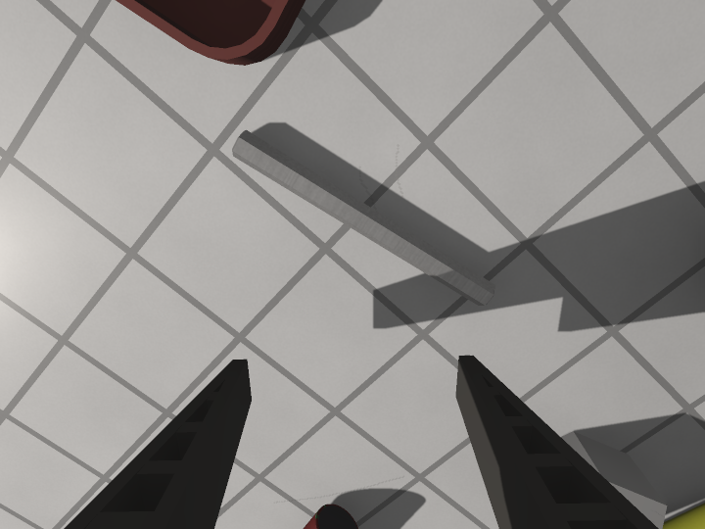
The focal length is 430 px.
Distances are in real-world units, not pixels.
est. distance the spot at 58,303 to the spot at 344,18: 118 mm.
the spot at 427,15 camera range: 104 mm.
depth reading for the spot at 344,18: 105 mm.
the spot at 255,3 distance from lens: 102 mm.
